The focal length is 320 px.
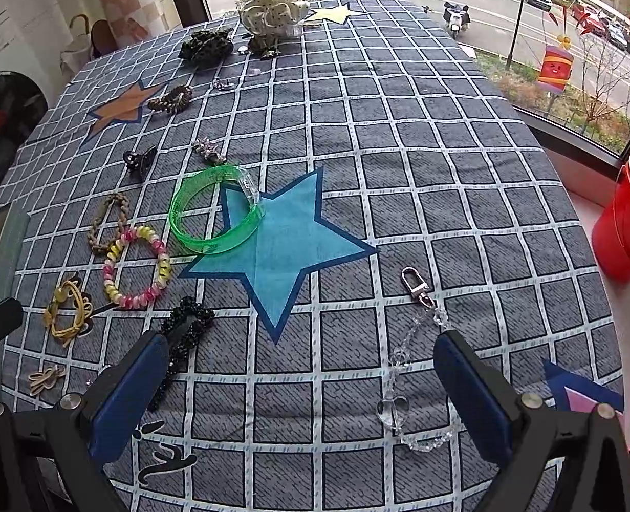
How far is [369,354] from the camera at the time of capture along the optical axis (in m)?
0.18

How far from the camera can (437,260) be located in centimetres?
20.1

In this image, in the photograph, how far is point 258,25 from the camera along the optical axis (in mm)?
339

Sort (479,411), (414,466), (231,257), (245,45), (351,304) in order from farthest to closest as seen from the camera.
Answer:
(245,45), (231,257), (351,304), (414,466), (479,411)

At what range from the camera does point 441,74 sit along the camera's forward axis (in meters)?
0.31

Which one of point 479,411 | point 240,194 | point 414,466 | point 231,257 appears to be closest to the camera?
point 479,411

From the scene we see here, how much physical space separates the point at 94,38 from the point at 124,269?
42.88 inches

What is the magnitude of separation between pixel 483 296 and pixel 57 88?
1537 millimetres

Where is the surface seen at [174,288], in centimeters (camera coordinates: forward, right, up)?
(20.8, -10.0, -2.4)

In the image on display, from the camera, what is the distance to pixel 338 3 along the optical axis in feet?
1.53

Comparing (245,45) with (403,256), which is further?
(245,45)

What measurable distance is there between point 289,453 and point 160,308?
5.12 inches

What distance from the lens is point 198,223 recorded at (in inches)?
9.21

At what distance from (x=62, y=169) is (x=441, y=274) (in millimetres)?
447

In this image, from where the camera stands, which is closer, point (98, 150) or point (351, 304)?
point (351, 304)

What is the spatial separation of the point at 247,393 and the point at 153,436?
7.2 cm

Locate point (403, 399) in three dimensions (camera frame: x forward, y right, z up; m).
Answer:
(0.161, 0.050, -0.081)

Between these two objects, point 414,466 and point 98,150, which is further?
point 98,150

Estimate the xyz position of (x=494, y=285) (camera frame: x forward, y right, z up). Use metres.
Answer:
(0.188, 0.122, -0.021)

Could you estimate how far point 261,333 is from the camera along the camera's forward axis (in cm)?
18.8

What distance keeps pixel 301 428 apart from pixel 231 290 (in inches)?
3.91

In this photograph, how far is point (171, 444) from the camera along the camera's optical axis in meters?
0.15

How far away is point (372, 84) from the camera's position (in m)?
0.30
